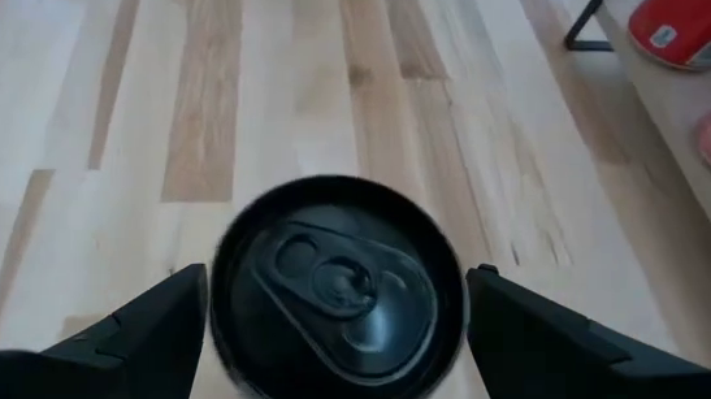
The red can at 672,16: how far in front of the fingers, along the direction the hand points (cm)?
Roughly 20.5cm.
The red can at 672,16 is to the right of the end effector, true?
Yes
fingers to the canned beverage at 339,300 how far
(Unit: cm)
Something like 0.9cm.
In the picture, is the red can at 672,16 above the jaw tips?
Yes.
